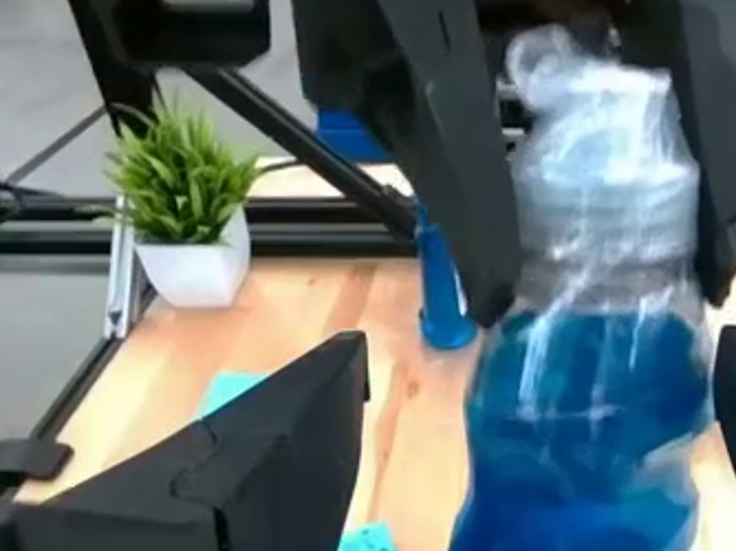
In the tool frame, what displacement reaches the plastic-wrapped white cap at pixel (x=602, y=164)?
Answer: Move 1.0 centimeters right, 2.8 centimeters up and 1.1 centimeters forward.
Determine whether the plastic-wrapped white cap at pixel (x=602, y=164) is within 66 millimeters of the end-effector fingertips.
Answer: Yep.
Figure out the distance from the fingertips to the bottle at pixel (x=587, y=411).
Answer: It measures 1.2 centimeters.
